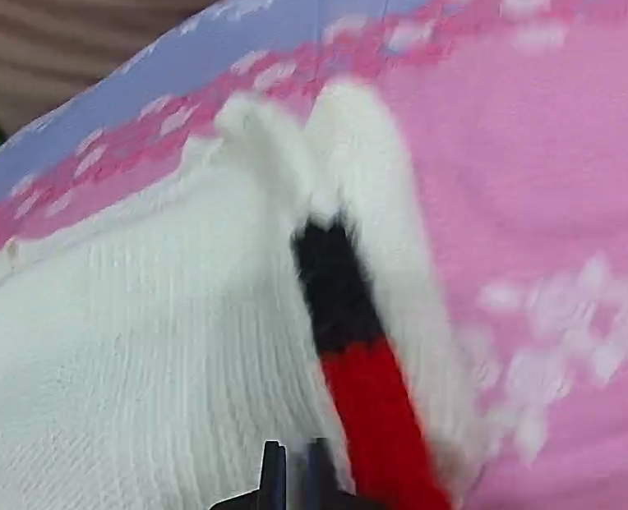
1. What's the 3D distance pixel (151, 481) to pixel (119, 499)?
Just about 0.015 meters.
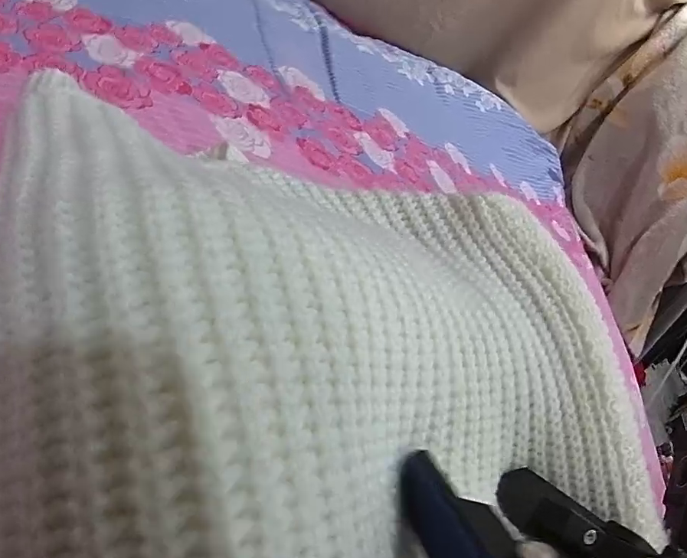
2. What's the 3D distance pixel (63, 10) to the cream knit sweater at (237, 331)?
Just about 0.272 meters.
